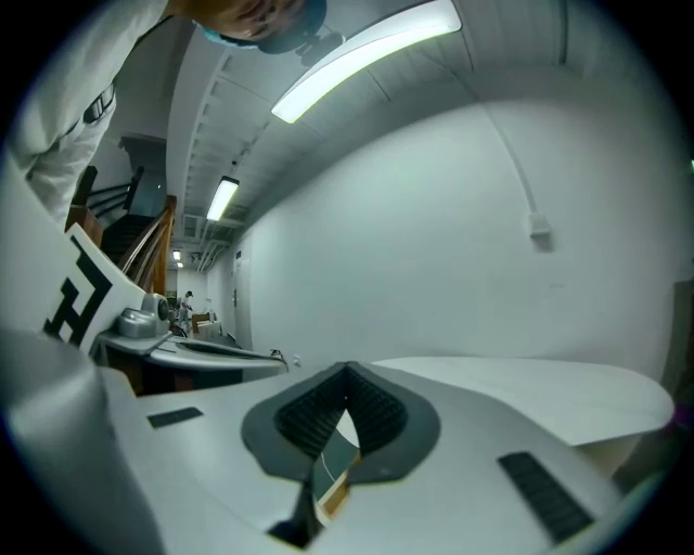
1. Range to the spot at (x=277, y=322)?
167 cm
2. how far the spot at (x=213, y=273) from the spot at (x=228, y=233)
257 cm
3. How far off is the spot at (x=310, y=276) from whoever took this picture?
134 cm
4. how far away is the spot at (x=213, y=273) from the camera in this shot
467 cm
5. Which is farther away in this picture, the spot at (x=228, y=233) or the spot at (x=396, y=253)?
The spot at (x=228, y=233)
